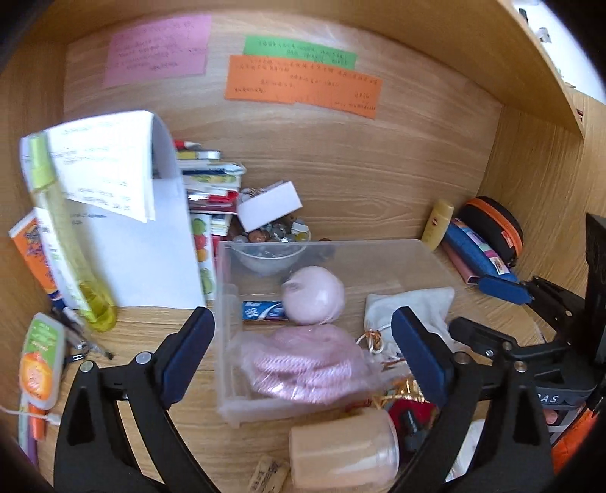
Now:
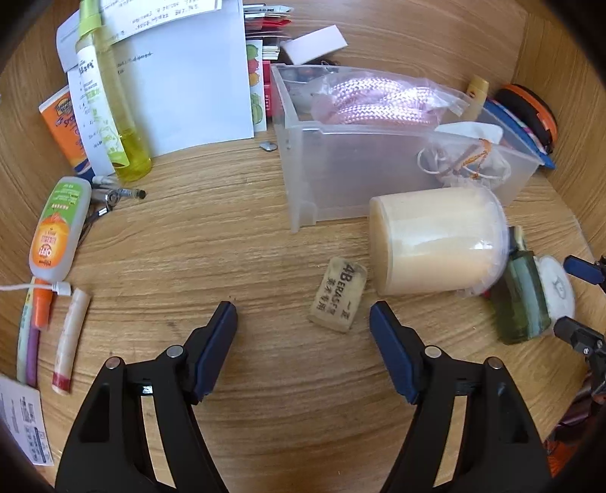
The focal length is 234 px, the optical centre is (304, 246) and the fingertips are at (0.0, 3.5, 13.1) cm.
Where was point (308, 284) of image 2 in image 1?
[246, 467]
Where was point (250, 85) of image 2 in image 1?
[199, 260]
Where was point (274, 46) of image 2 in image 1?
[223, 220]
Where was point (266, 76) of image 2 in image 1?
[216, 250]
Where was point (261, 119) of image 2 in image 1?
[212, 290]
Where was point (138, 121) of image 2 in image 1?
[100, 276]
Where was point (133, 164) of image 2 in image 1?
[99, 321]
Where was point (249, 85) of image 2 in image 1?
[197, 260]
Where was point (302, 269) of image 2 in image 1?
[242, 456]
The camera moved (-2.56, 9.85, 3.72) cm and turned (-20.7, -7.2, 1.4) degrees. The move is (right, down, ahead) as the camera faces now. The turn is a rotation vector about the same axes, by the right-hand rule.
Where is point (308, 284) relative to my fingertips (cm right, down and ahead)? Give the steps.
In image 1: (246, 467)
Lens distortion: too large to triangulate
Depth by eye ≈ 13.6 cm
Right of the camera = (x − centre x) × depth / focal length = (308 − 304) × 13.6 / 234 = 0.2 cm
Down from the camera = (y − centre y) × depth / focal length = (284 − 246) × 13.6 / 234 = 2.2 cm
From the fingertips = (right, down, depth) − fingertips = (0.2, 2.2, 13.6) − (0.0, 3.5, 13.1) = (0.2, -1.3, 0.5) cm
Would closing now pinch that exact spot? maybe
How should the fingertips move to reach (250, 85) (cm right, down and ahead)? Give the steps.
In image 1: (199, 260)
Lens distortion: too large to triangulate
Depth by eye ≈ 19.4 cm
Right of the camera ≈ -5.5 cm
Down from the camera ≈ -16.6 cm
From the fingertips = (right, down, depth) − fingertips = (-5.5, -16.6, 19.4) − (0.0, 3.5, 13.1) = (-5.5, -20.1, 6.3) cm
Would closing now pinch that exact spot? no
